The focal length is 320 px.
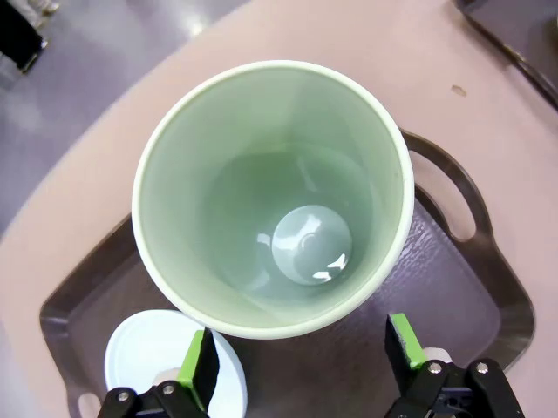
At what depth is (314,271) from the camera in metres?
0.205

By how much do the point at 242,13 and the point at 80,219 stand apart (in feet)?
0.891

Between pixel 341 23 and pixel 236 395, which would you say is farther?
pixel 341 23

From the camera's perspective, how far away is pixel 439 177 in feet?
0.807

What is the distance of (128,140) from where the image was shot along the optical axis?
0.275 metres

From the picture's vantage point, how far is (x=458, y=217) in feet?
0.782

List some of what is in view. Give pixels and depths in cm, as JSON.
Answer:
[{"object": "blue bowl", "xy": [143, 348], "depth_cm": 22.0}]

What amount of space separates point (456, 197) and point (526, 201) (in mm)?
86

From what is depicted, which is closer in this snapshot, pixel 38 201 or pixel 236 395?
pixel 236 395

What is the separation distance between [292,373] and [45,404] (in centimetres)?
27.2

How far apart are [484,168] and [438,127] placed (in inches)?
2.30

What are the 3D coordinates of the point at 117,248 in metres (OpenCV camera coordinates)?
(-0.134, 0.028, 0.250)

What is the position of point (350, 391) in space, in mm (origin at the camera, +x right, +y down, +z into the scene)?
(61, 138, 217)

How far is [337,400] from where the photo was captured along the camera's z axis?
21.7cm

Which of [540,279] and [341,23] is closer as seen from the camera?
[540,279]

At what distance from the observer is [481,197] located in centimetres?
23.7

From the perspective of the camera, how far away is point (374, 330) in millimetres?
225

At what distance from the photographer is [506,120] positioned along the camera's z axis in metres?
0.251
